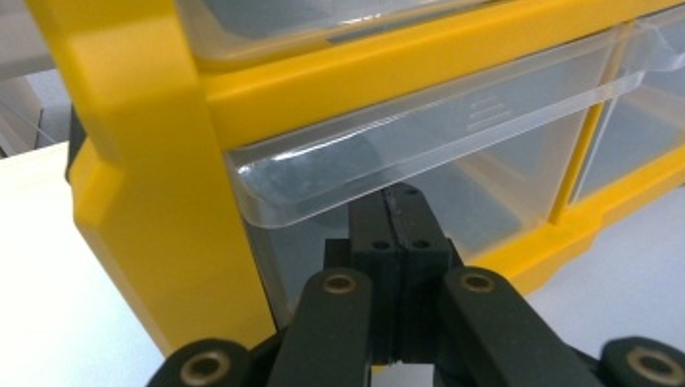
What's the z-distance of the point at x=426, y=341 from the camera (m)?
Roughly 0.080 metres from the viewpoint.

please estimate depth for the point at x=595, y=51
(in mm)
Depth: 113 millimetres.

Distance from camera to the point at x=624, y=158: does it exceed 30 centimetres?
no

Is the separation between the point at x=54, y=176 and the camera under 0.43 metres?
yes

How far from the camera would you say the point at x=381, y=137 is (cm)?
Close to 9.0 centimetres.

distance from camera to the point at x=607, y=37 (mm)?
Roughly 112 millimetres from the viewpoint.

